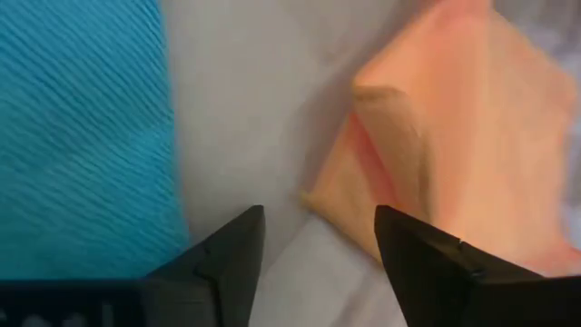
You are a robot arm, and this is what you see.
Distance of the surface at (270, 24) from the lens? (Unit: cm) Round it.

Approximately 11 centimetres

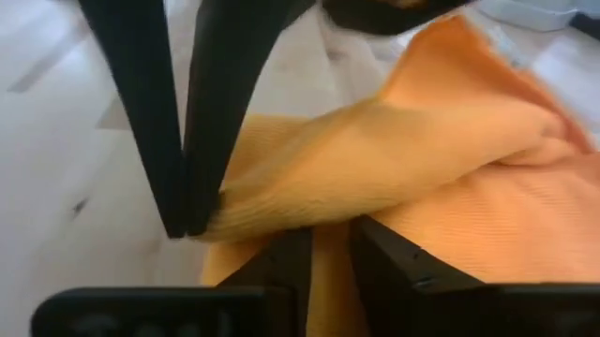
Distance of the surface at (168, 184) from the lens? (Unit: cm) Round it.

Approximately 8 centimetres

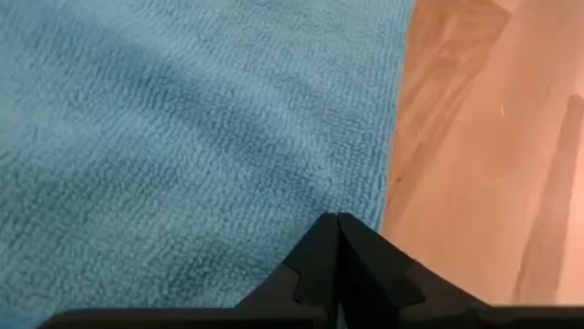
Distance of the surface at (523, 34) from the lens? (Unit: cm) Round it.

Approximately 18 centimetres

